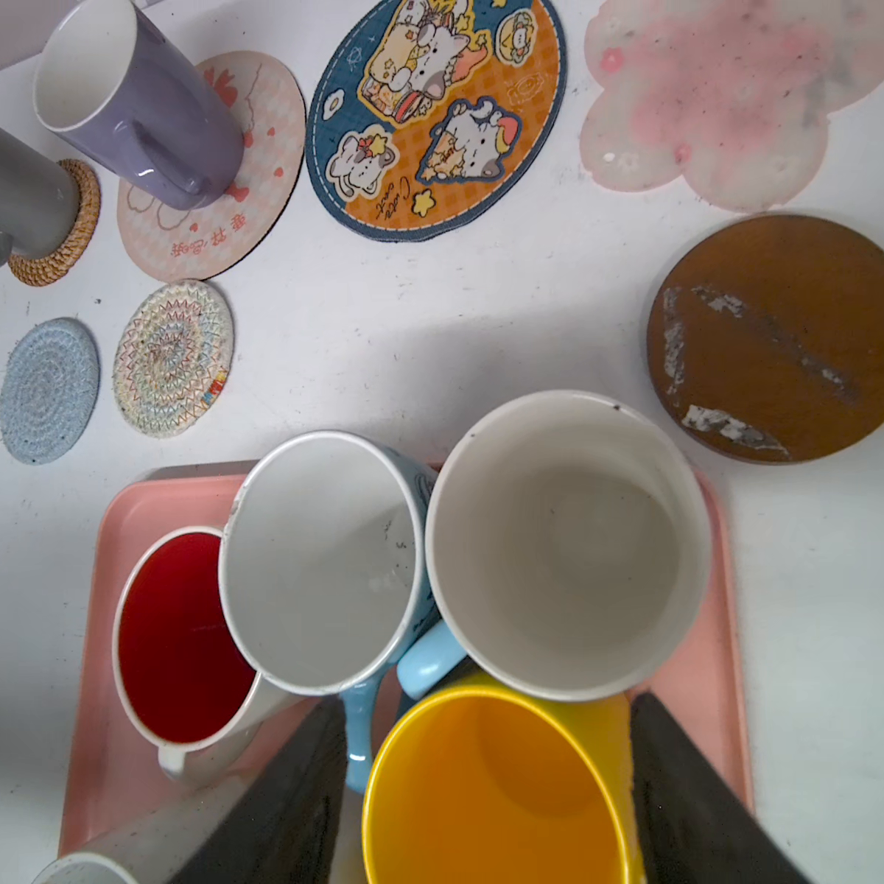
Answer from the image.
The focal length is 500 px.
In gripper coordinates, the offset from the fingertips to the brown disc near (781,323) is 13.2 centimetres right, 3.0 centimetres up and 16.0 centimetres forward.
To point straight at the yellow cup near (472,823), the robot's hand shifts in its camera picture down.
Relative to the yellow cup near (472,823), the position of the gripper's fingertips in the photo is higher.
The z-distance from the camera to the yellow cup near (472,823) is 19.9 centimetres.
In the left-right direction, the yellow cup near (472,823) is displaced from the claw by 0.6 centimetres left.
